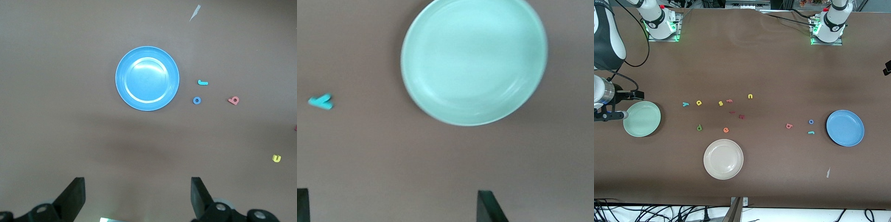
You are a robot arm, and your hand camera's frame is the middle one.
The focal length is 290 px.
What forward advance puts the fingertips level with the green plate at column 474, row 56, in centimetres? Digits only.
25.8
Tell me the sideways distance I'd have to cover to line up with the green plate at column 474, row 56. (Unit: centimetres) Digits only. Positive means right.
+9.9
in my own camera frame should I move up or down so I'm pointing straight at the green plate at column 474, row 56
up
